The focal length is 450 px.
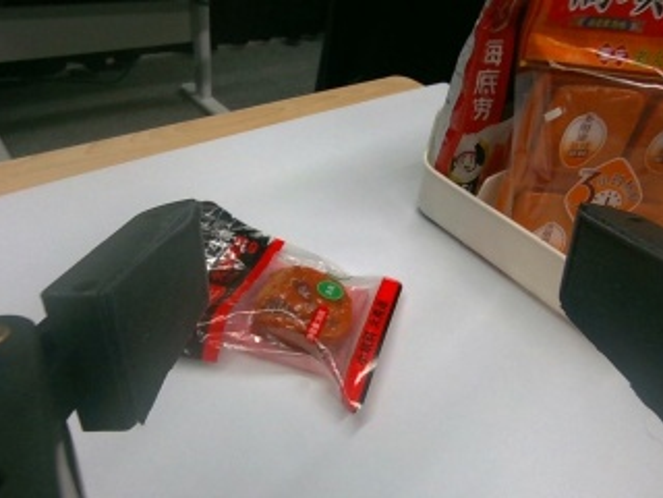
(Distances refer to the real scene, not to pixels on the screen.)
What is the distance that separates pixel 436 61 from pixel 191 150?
1129 mm

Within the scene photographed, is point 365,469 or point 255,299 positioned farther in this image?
point 255,299

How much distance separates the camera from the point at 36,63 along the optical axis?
1826 mm

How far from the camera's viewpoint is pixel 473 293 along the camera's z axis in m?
0.329

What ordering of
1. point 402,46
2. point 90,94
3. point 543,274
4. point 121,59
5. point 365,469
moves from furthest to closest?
point 121,59
point 90,94
point 402,46
point 543,274
point 365,469

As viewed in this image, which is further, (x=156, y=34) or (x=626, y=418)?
(x=156, y=34)

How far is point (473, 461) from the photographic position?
232mm

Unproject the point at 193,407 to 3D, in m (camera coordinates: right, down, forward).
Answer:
(-0.071, 0.082, 0.235)

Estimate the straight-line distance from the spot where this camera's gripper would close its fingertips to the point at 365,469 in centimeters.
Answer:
16.2

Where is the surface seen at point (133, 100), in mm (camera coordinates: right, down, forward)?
(-791, -595, 1844)

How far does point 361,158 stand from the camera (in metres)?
0.453

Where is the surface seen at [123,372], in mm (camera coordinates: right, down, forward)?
(-30, 18, 67)

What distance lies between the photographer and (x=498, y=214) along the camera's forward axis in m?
0.322

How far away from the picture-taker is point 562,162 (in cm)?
30.1

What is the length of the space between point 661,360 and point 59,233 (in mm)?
344

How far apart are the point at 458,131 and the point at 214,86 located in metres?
1.887

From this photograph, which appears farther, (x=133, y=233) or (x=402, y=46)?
(x=402, y=46)

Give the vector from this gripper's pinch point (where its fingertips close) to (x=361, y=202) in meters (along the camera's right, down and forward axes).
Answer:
(0.016, -0.036, 0.288)

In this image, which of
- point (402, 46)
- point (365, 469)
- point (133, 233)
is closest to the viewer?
point (133, 233)

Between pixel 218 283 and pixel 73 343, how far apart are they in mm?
226

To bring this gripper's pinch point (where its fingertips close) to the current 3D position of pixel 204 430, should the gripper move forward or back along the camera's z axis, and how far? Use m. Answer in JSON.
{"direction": "forward", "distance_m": 0.120}

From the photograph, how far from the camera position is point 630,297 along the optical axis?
7.7 cm

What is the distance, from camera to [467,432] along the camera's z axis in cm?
24.5

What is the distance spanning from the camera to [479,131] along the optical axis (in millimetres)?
341

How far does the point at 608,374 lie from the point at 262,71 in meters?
2.227

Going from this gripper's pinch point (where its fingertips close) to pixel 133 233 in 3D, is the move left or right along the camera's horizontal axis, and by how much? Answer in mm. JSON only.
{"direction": "left", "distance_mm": 45}
